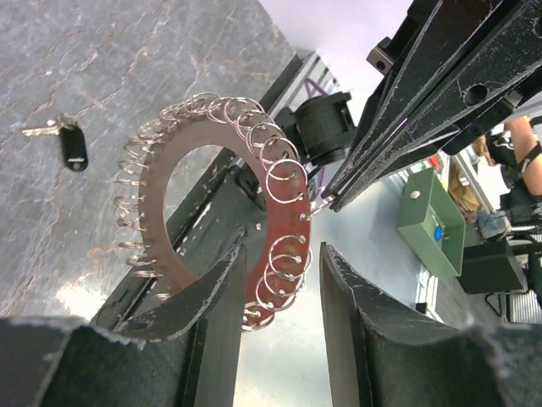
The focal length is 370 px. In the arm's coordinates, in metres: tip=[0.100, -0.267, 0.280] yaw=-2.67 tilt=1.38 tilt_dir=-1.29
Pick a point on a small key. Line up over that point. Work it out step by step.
Small key: at (63, 127)
Going straight down, the gripper lands at: (73, 314)
Gap right in the image ≈ -0.050 m
Gap up in the image ≈ 0.173 m
Image right, in the arm's axes = (cos(yaw), sin(yaw)) = (cos(-2.67), sin(-2.67)) = (-0.891, -0.454)
Image up, in the arm's axes = (-sin(yaw), cos(yaw)) = (0.454, -0.891)
Move = gap right * image right + gap up * image up = -0.050 * (-0.891, -0.454) + 0.173 * (0.454, -0.891) = (0.123, -0.131) m
Goal = tip + move = (0.100, -0.267) + (0.123, -0.131) = (0.223, -0.398) m
Length of the move = sqrt(0.123^2 + (-0.131)^2) = 0.180 m
Lined up already (within 0.02 m)? 0.180 >= 0.02, so no
